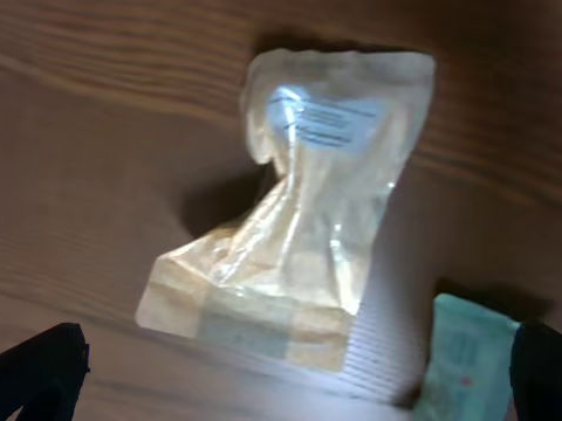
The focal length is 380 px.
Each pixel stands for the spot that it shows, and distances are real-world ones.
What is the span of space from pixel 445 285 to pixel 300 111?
173 mm

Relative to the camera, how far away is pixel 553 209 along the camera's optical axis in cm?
26.2

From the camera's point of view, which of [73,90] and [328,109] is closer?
[328,109]

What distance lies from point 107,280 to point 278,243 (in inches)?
6.71

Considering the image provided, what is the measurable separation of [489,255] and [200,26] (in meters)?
0.26

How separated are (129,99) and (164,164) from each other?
0.176 feet

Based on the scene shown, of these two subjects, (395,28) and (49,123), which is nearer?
(395,28)

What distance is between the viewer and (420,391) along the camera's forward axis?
308 mm

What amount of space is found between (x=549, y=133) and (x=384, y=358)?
0.20 meters

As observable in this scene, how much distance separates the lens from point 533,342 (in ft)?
0.27

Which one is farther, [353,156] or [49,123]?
[49,123]

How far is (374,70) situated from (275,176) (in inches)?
3.63

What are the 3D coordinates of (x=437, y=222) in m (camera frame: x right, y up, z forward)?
(0.110, -0.009, 0.273)

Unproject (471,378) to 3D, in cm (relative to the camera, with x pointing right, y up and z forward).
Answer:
(12.7, -11.3, 25.8)

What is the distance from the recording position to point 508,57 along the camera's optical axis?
9.54 inches

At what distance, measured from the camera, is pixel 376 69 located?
240mm

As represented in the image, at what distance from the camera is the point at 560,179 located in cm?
25.6

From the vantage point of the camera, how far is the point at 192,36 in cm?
26.2

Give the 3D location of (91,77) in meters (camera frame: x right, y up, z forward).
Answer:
(-0.142, 0.100, 0.278)

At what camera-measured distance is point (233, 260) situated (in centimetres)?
24.0

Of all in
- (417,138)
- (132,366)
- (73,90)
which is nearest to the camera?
(417,138)

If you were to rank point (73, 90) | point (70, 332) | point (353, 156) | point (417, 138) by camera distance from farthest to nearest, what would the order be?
1. point (73, 90)
2. point (417, 138)
3. point (353, 156)
4. point (70, 332)

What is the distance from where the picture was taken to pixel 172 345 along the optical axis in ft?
1.07
